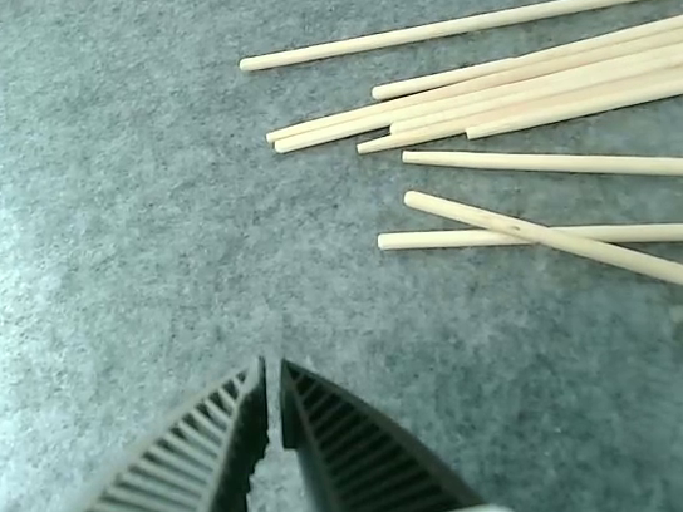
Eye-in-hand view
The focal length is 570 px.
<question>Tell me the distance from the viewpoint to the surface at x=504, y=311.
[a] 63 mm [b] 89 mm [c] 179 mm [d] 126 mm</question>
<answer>c</answer>
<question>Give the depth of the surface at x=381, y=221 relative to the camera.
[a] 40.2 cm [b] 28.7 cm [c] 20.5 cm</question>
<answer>c</answer>
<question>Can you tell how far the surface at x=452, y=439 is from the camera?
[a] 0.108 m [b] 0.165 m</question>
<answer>b</answer>
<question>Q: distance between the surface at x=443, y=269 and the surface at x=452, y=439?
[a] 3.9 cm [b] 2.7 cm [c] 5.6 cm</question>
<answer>c</answer>
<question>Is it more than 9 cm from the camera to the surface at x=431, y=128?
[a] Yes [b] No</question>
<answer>a</answer>
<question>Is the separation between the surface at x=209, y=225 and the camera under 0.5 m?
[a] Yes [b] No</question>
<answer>a</answer>
